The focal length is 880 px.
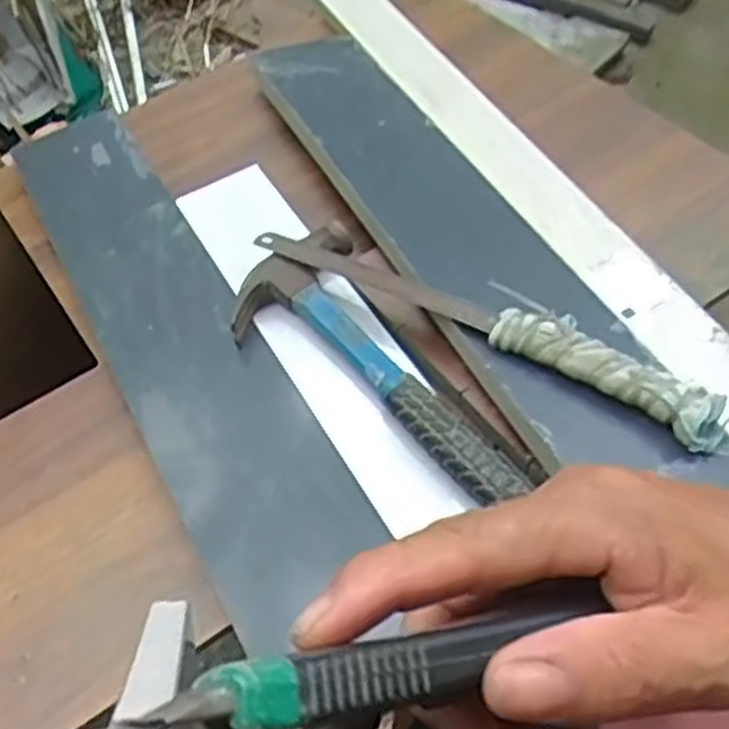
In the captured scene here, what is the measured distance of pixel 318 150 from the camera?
2.172 ft

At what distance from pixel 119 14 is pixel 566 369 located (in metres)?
2.041

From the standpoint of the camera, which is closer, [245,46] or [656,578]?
[656,578]

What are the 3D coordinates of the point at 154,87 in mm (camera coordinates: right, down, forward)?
(-486, -640, 2031)

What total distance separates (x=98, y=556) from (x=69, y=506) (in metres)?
0.040

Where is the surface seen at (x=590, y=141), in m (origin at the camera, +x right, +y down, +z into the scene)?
(0.178, -0.176, 0.698)

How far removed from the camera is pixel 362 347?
1.760 ft

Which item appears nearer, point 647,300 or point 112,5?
point 647,300

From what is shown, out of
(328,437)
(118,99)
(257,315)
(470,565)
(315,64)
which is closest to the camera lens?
(470,565)

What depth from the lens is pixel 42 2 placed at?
182.7cm

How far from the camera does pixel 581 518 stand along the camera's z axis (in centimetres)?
19.7

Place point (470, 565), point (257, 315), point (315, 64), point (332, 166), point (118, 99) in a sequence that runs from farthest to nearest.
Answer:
point (118, 99)
point (315, 64)
point (332, 166)
point (257, 315)
point (470, 565)

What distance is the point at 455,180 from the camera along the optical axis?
2.138 feet

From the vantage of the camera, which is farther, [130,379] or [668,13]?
[668,13]

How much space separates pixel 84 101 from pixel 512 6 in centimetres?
103.9

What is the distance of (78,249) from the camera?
0.651 metres

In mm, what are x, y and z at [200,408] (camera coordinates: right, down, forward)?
(-100, 27, 533)

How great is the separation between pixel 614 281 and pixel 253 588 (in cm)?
29.8

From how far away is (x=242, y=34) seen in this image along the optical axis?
2.063 meters

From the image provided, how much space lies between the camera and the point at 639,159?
26.81 inches

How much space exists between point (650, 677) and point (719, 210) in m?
0.544

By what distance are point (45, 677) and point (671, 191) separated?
536mm

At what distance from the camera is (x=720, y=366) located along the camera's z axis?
0.521 m
